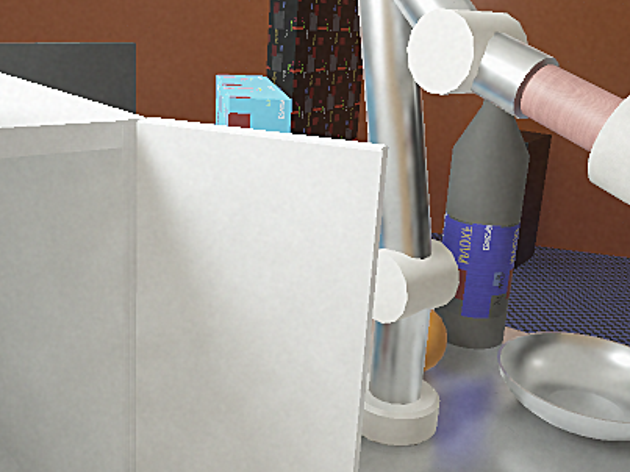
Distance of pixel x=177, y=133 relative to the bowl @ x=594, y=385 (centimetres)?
~60.9 centimetres
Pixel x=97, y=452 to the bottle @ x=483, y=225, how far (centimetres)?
~51.9 centimetres
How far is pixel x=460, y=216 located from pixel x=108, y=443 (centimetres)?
~51.7 centimetres
